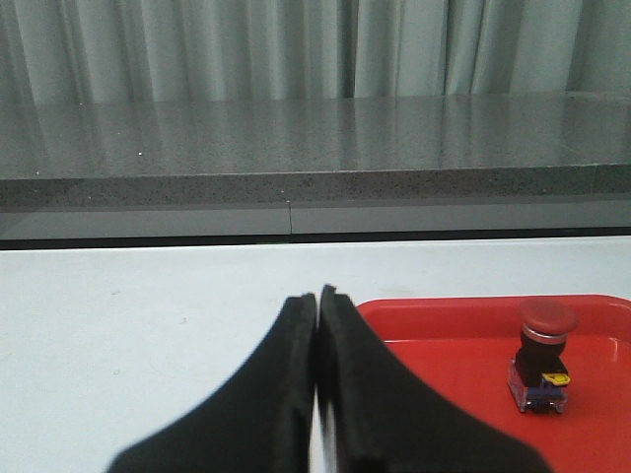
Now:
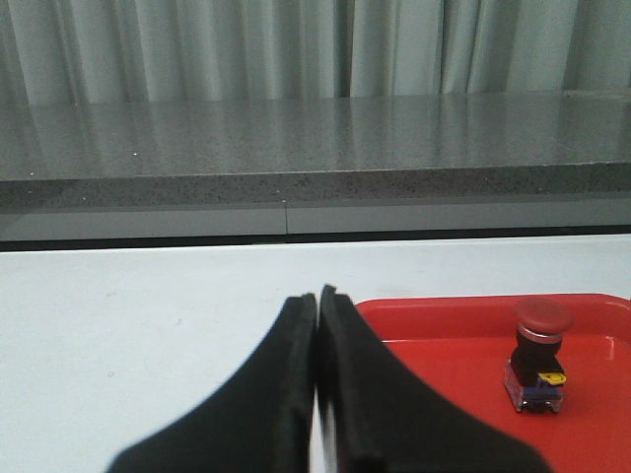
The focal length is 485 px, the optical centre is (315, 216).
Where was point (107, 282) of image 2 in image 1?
[113, 281]
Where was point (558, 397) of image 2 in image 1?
[562, 398]
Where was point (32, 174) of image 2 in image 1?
[37, 173]
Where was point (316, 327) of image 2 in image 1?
on the gripper
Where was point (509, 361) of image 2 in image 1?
[513, 361]
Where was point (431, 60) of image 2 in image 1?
[435, 61]
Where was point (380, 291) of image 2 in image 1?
[383, 291]
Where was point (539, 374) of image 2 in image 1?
[543, 375]
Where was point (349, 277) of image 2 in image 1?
[352, 277]
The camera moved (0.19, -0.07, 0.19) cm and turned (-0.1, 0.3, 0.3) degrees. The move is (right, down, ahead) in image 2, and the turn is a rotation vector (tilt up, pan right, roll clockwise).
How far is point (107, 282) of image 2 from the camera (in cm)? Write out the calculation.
Same point in image 1: (113, 281)
Lens distortion: small
Without the rotation = (113, 281) rotated by (0.1, -0.3, -0.3) degrees = (110, 281)
Shift in x = 110 − 107 = 3 px, too small to triangulate
Estimated depth ≈ 53.8 cm
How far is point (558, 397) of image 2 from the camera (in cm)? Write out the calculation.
Same point in image 1: (562, 398)
Lens distortion: small
Without the rotation = (562, 398) rotated by (0.1, -0.3, -0.3) degrees = (560, 395)
Shift in x = 560 − 558 = 2 px, too small to triangulate
Estimated depth ≈ 34.0 cm
